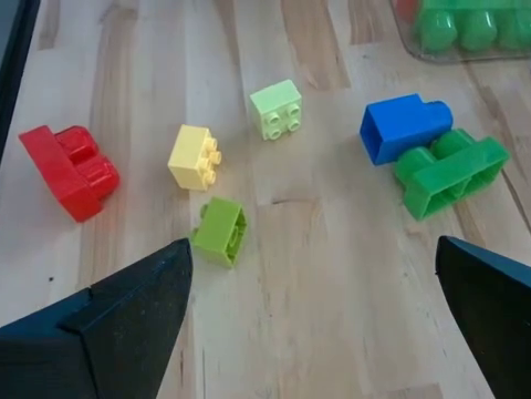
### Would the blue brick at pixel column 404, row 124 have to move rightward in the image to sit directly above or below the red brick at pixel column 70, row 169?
no

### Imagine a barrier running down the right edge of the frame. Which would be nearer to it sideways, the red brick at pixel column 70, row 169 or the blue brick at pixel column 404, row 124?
the blue brick

